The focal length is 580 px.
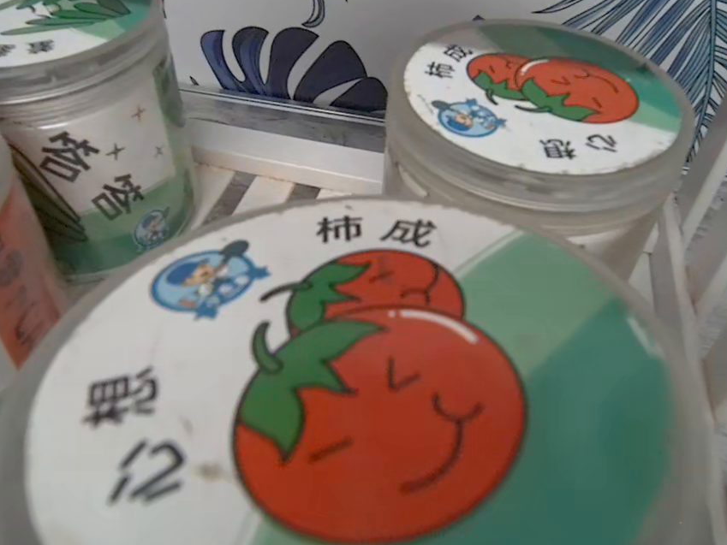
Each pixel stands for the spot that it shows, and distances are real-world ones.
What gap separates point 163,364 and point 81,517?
0.018 m

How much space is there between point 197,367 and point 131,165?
0.154 m

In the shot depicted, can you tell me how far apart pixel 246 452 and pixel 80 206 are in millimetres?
169

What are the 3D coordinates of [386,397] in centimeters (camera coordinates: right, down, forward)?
(0.2, 1.3, 6.7)

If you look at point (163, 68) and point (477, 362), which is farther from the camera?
point (163, 68)

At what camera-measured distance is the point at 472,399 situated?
6.6 centimetres

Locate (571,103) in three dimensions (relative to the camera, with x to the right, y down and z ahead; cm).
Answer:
(5.7, -4.4, 15.7)

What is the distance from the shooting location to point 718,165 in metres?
0.207

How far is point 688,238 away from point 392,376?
0.665 ft

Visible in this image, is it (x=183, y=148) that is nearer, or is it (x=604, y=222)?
(x=604, y=222)

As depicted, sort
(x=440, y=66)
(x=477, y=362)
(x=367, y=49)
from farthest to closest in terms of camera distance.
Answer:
(x=367, y=49), (x=440, y=66), (x=477, y=362)

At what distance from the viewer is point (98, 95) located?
18.1 cm

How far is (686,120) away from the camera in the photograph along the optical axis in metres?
0.153

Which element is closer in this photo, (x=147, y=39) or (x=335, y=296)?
(x=335, y=296)

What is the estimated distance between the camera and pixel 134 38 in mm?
185

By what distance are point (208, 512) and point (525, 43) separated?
164 millimetres

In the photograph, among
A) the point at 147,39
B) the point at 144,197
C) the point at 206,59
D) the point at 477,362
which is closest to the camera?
the point at 477,362

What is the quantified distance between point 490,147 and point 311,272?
7.8 centimetres

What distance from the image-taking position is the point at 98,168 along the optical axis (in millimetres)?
194

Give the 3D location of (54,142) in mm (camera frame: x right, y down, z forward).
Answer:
(-100, -40, 182)

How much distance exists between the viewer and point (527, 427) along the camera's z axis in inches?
2.52

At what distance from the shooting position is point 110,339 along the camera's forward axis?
2.93 inches

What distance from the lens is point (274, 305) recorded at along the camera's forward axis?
0.078 m
